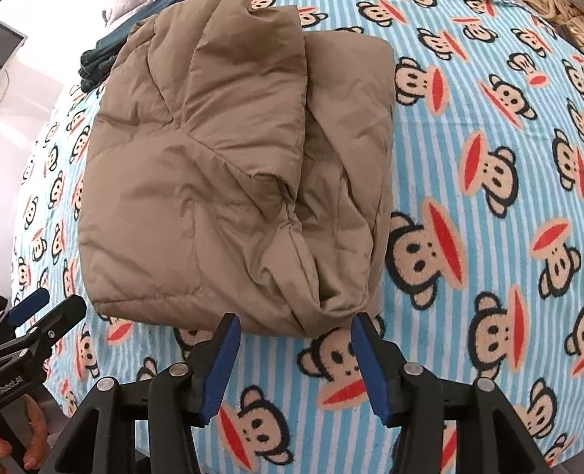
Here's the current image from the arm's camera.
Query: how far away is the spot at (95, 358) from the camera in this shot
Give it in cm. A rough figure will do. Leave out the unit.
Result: 25
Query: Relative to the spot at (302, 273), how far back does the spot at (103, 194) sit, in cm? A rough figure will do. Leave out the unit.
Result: 3
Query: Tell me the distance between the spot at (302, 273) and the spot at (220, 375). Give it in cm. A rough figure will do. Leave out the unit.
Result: 6
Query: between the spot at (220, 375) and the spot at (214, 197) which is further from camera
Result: spot at (214, 197)
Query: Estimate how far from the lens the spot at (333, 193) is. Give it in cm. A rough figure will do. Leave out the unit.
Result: 15
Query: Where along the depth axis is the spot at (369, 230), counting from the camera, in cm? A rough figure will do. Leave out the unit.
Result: 14
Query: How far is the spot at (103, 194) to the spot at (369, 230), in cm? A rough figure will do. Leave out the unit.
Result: 18
